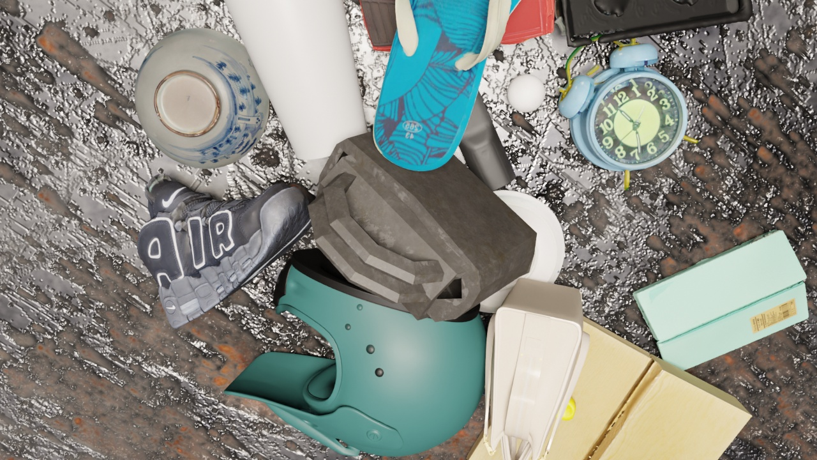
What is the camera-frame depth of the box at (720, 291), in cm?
71.6
